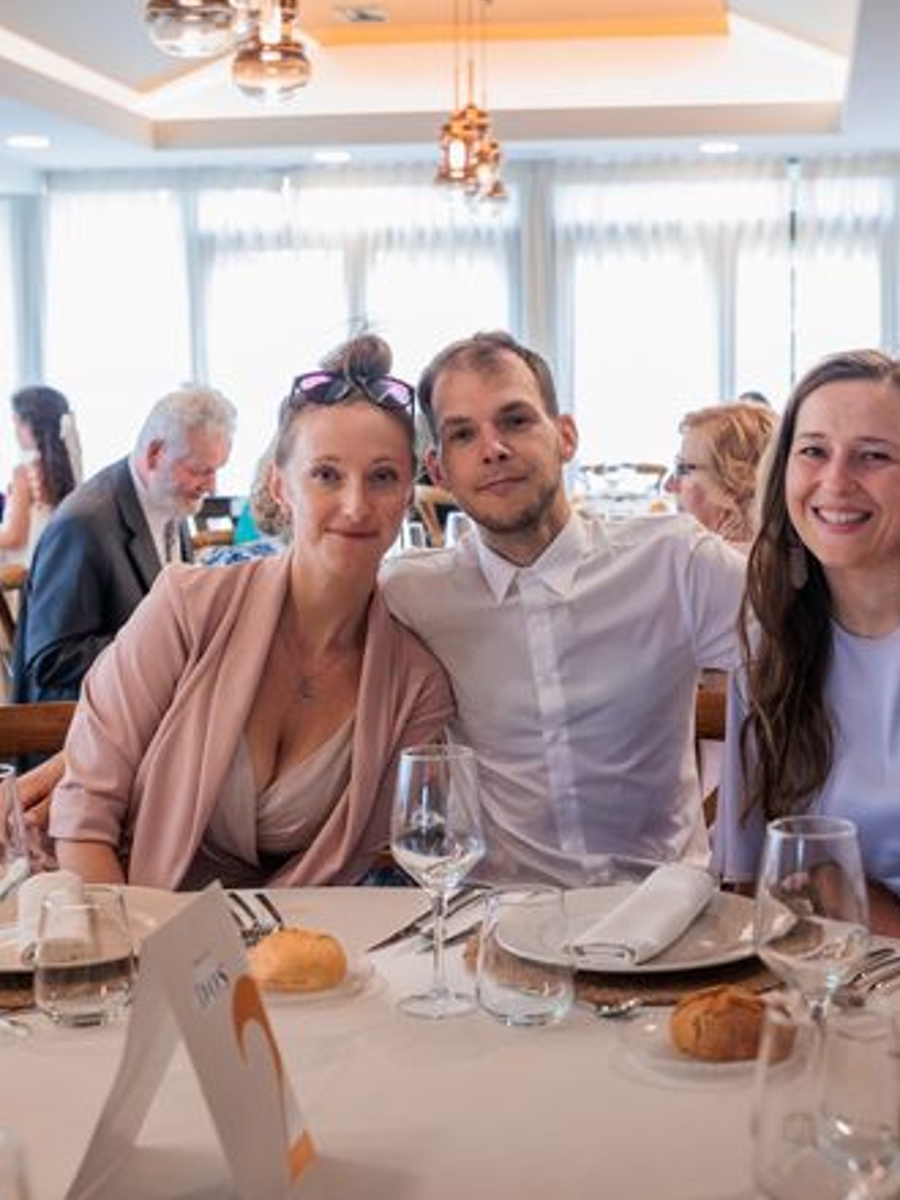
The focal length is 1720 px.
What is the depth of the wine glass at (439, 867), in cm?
150.3
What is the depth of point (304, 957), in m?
1.536
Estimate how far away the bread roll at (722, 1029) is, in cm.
134.4
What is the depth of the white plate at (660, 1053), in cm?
136.4
